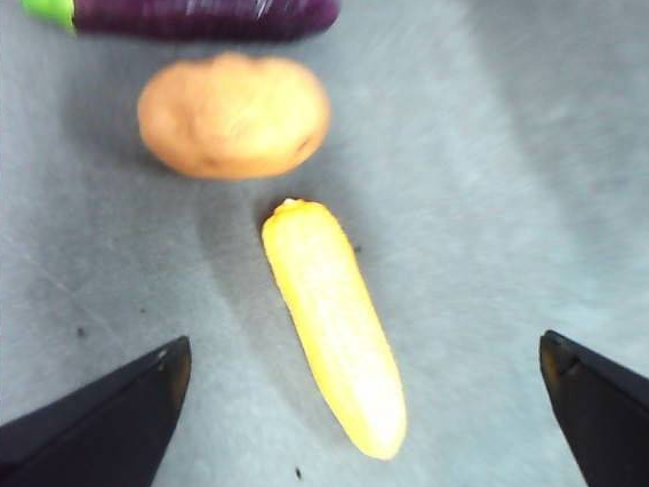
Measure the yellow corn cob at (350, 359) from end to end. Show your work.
Physical span ≈ 13.8 cm
Edge pixels: (289, 199), (388, 459)
Span in pixels = √((388 - 289)² + (459 - 199)²) = 278 px
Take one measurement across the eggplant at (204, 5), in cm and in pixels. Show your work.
Physical span ≈ 17.3 cm
Edge pixels: (22, 5), (338, 5)
Span in pixels = 338 - 22 = 316 px
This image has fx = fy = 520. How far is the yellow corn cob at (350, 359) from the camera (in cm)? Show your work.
Depth = focal length · physical span / span in pixels = 520 · 13.8 / 278 = 25.8 cm
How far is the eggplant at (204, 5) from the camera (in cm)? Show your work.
Depth = focal length · physical span / span in pixels = 520 · 17.3 / 316 = 28.5 cm
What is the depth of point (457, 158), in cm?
34.5
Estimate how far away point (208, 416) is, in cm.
25.5
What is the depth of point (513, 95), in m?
0.374
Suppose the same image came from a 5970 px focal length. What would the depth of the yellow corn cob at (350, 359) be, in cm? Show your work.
Depth = focal length · physical span / span in pixels = 5970 · 13.8 / 278 = 296.4 cm
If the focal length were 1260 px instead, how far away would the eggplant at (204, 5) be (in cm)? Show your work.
Depth = focal length · physical span / span in pixels = 1260 · 17.3 / 316 = 69.0 cm
